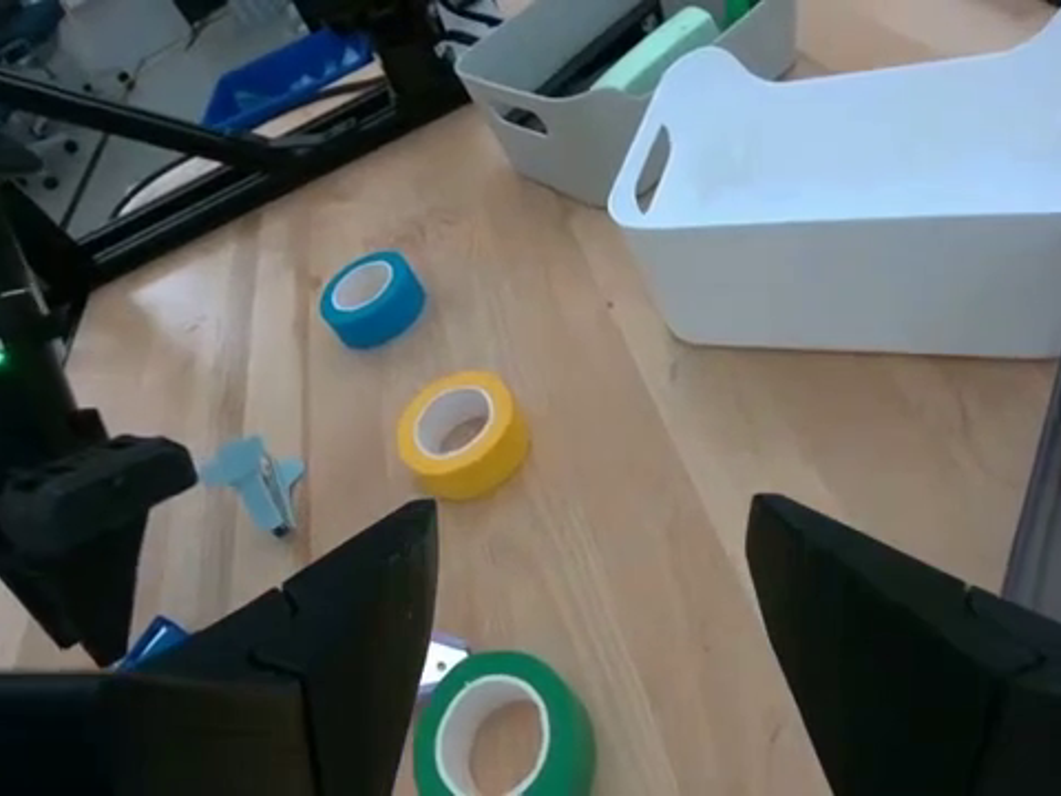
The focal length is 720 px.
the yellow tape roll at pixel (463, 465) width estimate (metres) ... 0.058
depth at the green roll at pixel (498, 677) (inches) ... 10.2
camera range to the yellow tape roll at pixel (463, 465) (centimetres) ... 32.7
